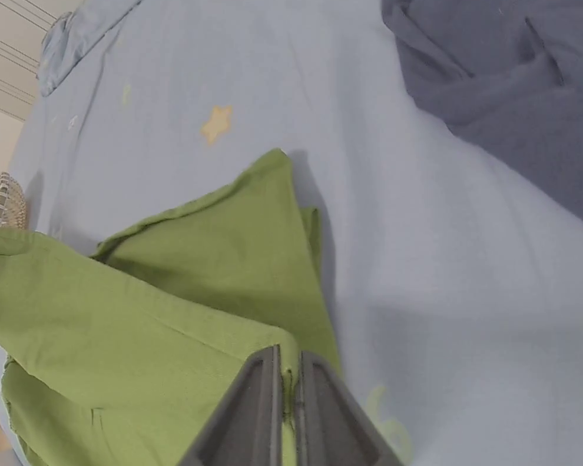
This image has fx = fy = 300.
I need to know which of the spot at pixel [219, 50] and the spot at pixel [448, 26] is farther from the camera.
The spot at pixel [219, 50] is more distant.
Report the depth value at the spot at pixel [510, 266].
Estimated at 10.7 centimeters.
How far apart, point to point, are the spot at pixel [253, 66] and the spot at pixel [257, 187]?
Best guess: 11.2 centimeters.
How far does the spot at pixel [494, 111] sit from the spot at pixel [126, 23]?
I'd say 67.7 centimeters.
Checking: how far is the spot at pixel [257, 187] from my camera right now?
That's 17.8 centimeters.
What distance is there between the spot at pixel [510, 266] and the spot at pixel [448, 26]?
Estimated: 12.6 centimeters.
Taking the spot at pixel [494, 111] as the reference, how far behind it is the spot at pixel [253, 66] in depth?
Roughly 11.3 centimeters farther from the camera.
